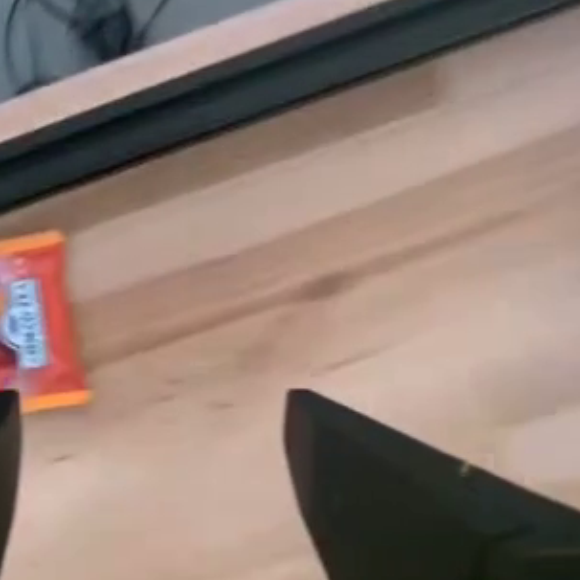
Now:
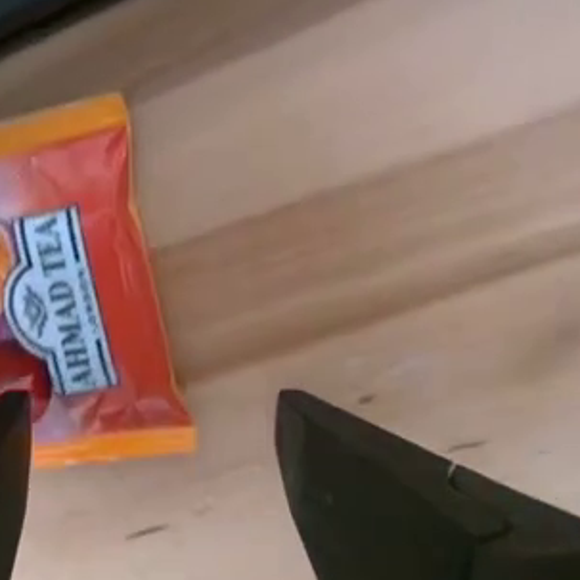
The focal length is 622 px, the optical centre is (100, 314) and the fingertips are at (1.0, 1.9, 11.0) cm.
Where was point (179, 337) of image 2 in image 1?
[84, 345]
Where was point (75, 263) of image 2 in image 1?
[35, 304]
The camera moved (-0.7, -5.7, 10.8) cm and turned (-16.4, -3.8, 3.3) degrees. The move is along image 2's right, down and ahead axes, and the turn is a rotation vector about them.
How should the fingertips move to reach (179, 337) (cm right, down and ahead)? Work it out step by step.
In image 1: (84, 345)
Lens distortion: small
Corrected for the turn = (84, 345) rotated by (16.4, 3.8, -3.3) degrees = (122, 164)
Parallax in y = 164 - 337 = -173 px
Pixels from centre = 164 - 314 = -150 px
Depth = (focal length * move down - pixels from centre * move ahead) / parallax = (622 * (-5.7) - (-150) * 10.8) / (-173) = (-3545.4 - (-1620)) / (-173) = -1925.4 / (-173) = 11.1 cm
Right of the camera = (x - centre x) * depth / focal length = (179 - 100) * 11.1 / 622 = 1.4 cm
Down from the camera = (y - centre y) * depth / focal length = (337 - 314) * 11.1 / 622 = 0.4 cm
From the fingertips = (right, down, depth) - fingertips = (1.4, 0.4, 11.1) - (1.0, 1.9, 11.0) = (0.4, -1.5, 0.1) cm
Would closing now pinch that exact spot? maybe
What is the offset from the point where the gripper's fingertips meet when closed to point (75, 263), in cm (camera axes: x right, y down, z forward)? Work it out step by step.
In image 1: (35, 304)
Lens distortion: small
Corrected for the turn = (35, 304) rotated by (16.4, 3.8, -3.3) degrees = (69, 123)
Parallax in y = 123 - 263 = -140 px
Pixels from centre = 123 - 314 = -191 px
Depth = (focal length * move down - pixels from centre * move ahead) / parallax = (622 * (-5.7) - (-191) * 10.8) / (-140) = (-3545.4 - (-2062.8)) / (-140) = -1482.6 / (-140) = 10.6 cm
Right of the camera = (x - centre x) * depth / focal length = (75 - 100) * 10.6 / 622 = -0.4 cm
Down from the camera = (y - centre y) * depth / focal length = (263 - 314) * 10.6 / 622 = -0.9 cm
From the fingertips = (right, down, depth) - fingertips = (-0.4, -0.9, 10.6) - (1.0, 1.9, 11.0) = (-1.4, -2.8, -0.4) cm
Would closing now pinch that exact spot? no
